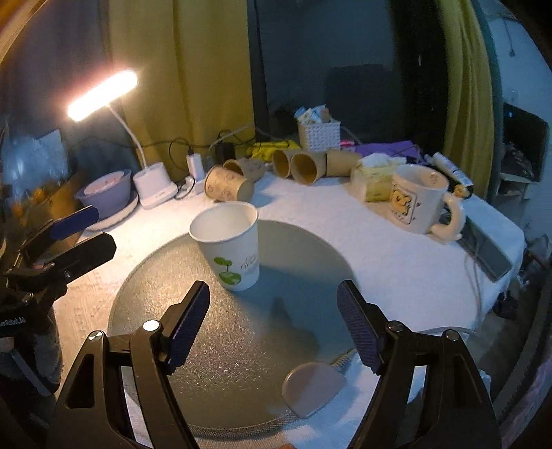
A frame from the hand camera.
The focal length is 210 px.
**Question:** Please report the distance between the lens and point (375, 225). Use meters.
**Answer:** 0.313 meters from the camera.

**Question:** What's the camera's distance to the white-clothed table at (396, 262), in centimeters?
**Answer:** Looks like 24.2 centimeters.

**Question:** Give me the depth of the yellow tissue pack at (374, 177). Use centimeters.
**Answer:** The yellow tissue pack at (374, 177) sits about 34.5 centimeters away.

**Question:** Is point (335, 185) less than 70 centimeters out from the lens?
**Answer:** Yes

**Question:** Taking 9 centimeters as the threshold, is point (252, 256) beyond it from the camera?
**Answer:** Yes

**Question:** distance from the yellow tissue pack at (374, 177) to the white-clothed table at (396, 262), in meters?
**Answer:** Roughly 0.170 meters.

